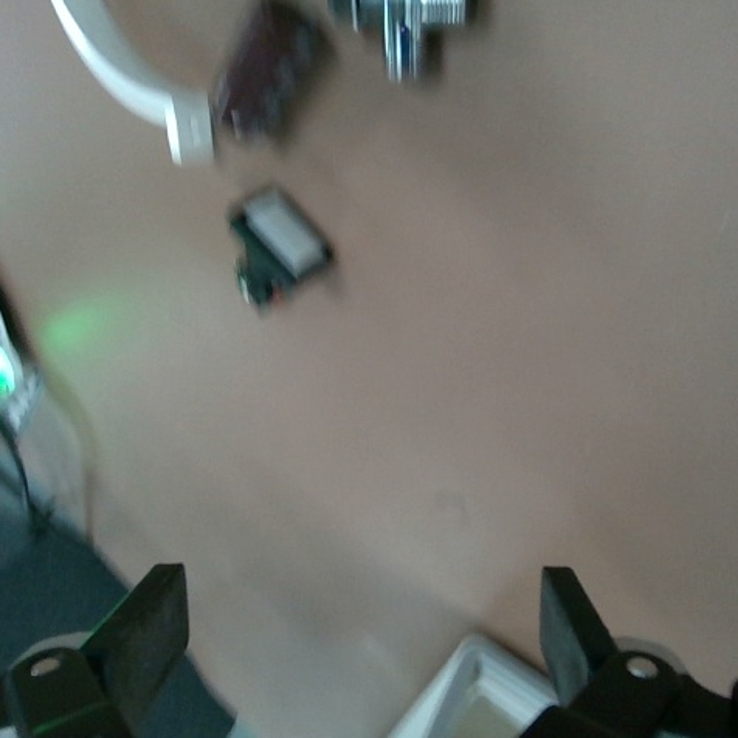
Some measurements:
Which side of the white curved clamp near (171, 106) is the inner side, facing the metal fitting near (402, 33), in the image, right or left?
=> right
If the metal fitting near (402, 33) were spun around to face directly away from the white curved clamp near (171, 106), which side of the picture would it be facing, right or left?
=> right
